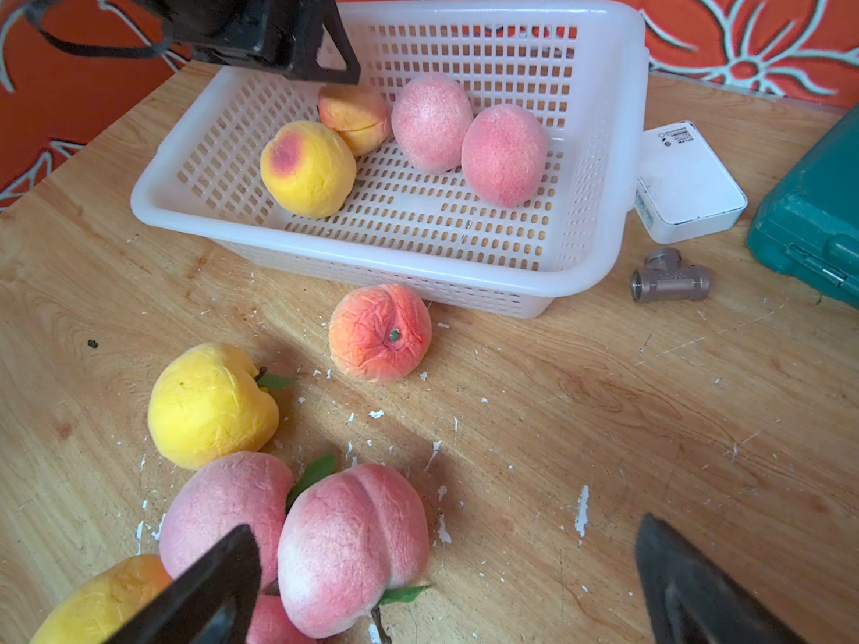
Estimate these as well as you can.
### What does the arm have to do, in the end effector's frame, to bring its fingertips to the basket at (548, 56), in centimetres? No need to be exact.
In the end effector's own frame, reaching the basket at (548, 56) takes a move of 9 cm to the right, 13 cm up and 35 cm forward.

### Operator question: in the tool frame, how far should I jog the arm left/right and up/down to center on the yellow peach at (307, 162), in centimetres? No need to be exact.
It's 12 cm to the left and 5 cm up.

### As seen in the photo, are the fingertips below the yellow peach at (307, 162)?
Yes.

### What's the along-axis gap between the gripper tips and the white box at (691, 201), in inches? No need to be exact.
That'd be 10 in.

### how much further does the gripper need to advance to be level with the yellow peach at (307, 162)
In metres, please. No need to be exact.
That'd be 0.29 m.

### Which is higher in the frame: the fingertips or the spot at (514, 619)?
The fingertips are higher in the frame.

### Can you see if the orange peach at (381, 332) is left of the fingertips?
yes

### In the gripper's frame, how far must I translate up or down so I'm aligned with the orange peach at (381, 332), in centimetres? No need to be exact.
You'd move 3 cm down.

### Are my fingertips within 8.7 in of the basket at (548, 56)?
no

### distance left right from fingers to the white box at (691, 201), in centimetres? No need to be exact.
19 cm to the right.

